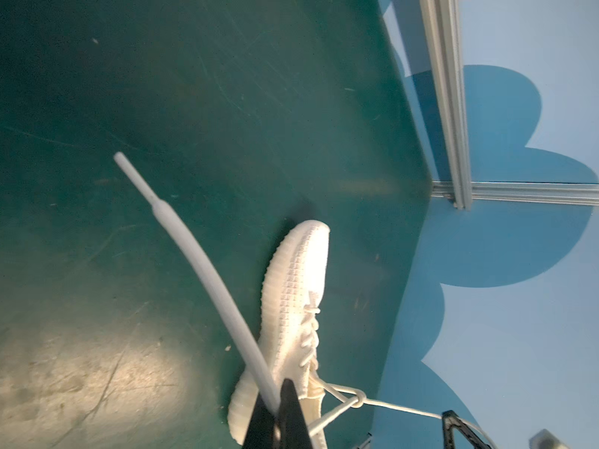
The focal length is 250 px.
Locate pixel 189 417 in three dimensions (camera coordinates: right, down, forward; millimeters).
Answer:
(-102, 168, 215)

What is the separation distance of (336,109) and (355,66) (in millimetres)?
67

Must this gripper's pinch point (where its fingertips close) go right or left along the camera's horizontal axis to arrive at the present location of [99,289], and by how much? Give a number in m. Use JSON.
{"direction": "left", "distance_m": 0.118}

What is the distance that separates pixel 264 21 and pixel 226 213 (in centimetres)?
15.7

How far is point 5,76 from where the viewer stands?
0.109m

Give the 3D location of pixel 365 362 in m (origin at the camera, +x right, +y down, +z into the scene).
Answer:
(0.151, 0.299, 0.582)

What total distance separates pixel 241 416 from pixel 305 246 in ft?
0.570

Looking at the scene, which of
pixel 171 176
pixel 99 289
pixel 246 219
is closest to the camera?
pixel 99 289

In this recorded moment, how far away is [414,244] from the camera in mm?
732

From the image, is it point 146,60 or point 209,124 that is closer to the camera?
point 146,60

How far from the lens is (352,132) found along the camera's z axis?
0.367 metres

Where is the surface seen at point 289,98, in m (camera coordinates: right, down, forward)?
(-0.012, -0.116, 0.259)

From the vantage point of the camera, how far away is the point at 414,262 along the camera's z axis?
0.771 meters

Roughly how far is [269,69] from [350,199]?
21.6 cm

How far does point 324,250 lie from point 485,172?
609 millimetres

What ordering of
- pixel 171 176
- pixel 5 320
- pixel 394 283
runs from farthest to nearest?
1. pixel 394 283
2. pixel 171 176
3. pixel 5 320

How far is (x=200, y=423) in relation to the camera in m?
0.225

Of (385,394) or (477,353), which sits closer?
(477,353)

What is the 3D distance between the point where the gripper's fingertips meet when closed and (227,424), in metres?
0.230

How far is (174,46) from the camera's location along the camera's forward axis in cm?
16.7

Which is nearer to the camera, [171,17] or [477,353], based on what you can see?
[171,17]

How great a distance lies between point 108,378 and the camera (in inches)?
6.16

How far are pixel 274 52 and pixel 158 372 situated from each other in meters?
0.276

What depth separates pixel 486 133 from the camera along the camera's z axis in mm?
571

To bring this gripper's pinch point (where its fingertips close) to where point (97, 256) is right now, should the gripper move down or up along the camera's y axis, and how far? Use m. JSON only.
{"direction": "up", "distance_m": 0.039}

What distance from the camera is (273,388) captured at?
0.258 ft

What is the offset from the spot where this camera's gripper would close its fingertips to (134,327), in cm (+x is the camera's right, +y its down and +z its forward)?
(-11.0, 1.2, 7.7)
